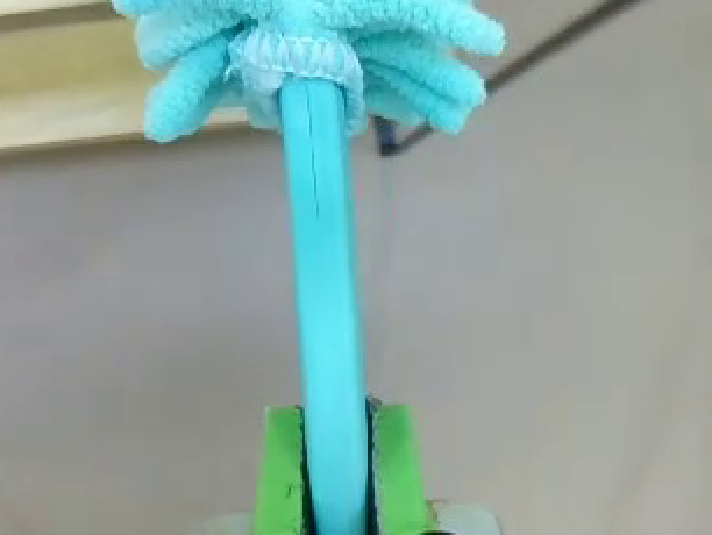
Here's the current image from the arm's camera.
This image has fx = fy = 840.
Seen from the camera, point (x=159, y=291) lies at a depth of fifty-three centimetres.
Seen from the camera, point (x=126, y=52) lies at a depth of thirty-six centimetres.
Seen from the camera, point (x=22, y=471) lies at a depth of fifty-one centimetres.
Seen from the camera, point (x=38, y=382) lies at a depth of fifty-one centimetres.
